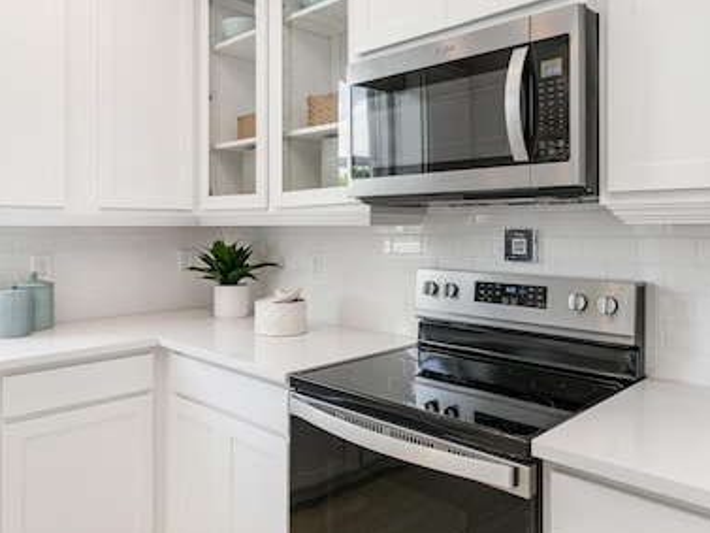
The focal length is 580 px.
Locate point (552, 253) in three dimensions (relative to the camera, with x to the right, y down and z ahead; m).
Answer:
(0.60, -0.04, 1.73)

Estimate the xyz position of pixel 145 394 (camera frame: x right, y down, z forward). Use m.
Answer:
(-0.76, 0.47, 2.22)

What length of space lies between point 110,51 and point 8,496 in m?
1.64

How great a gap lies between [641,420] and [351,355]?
902mm

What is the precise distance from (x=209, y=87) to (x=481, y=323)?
5.29 feet

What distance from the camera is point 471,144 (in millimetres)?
1472

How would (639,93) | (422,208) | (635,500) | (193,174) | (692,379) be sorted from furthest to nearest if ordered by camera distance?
(193,174), (422,208), (692,379), (639,93), (635,500)

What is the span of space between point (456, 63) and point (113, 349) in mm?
1512

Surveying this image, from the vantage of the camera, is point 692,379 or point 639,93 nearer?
point 639,93

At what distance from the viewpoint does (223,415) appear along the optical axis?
1.94m

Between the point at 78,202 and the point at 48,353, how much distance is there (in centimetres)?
63

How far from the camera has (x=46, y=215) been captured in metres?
2.23

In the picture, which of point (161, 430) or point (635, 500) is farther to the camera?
point (161, 430)

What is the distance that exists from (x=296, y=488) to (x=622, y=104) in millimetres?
1288

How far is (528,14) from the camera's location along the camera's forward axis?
1346 mm

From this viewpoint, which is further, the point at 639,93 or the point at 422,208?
the point at 422,208

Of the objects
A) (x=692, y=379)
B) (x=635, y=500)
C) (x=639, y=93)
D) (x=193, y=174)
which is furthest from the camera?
(x=193, y=174)

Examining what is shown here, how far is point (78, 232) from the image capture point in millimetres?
2641

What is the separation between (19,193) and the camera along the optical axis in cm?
215

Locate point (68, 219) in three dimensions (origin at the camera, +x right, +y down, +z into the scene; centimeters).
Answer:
(-109, -18, 229)

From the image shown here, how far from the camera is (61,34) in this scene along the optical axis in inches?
87.5

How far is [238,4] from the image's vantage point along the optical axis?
2.42 m

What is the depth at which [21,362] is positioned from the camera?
191 centimetres
